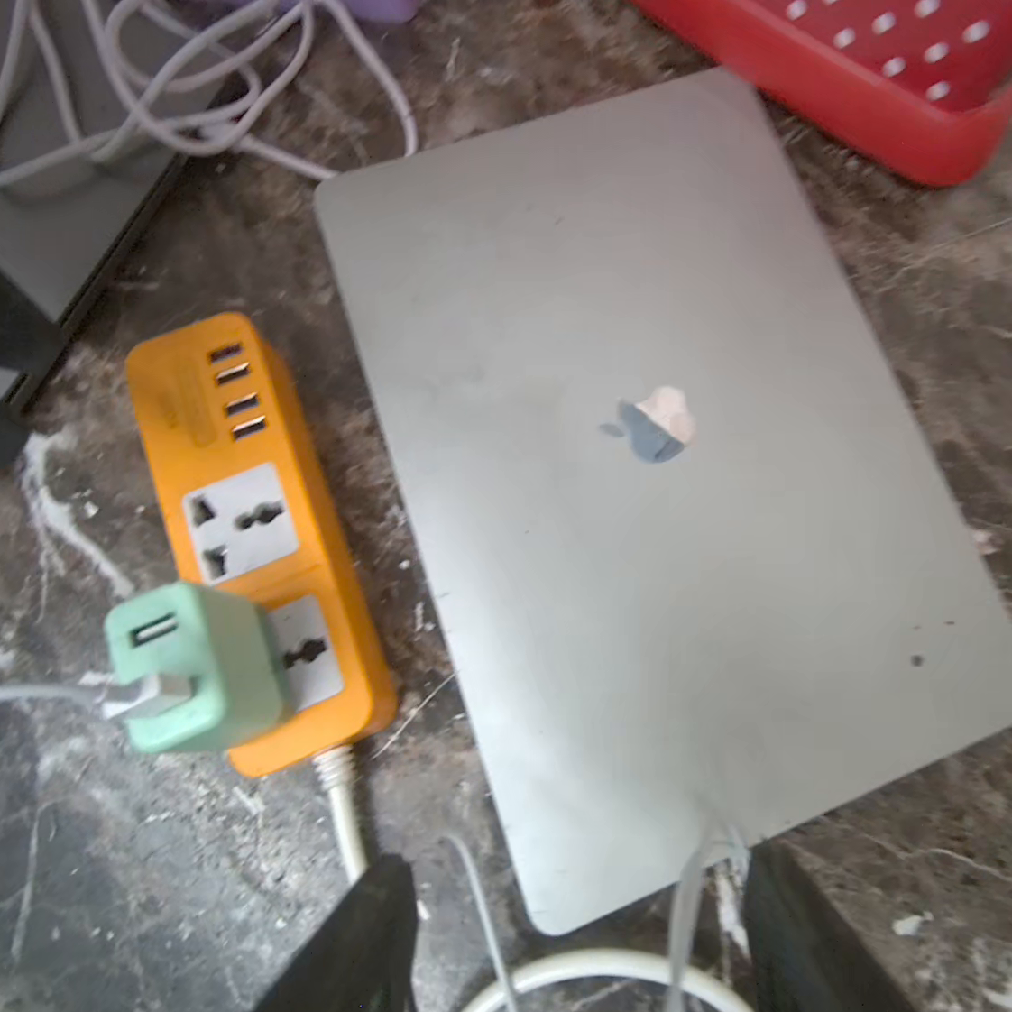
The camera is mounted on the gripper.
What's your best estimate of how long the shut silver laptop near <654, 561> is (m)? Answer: 0.302 m.
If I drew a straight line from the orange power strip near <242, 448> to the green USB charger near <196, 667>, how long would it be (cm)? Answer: 9.0 cm.
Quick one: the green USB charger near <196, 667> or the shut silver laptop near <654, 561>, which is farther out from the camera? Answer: The shut silver laptop.
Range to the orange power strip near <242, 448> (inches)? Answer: 8.8 in.
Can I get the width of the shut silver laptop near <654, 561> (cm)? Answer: 21.0 cm.
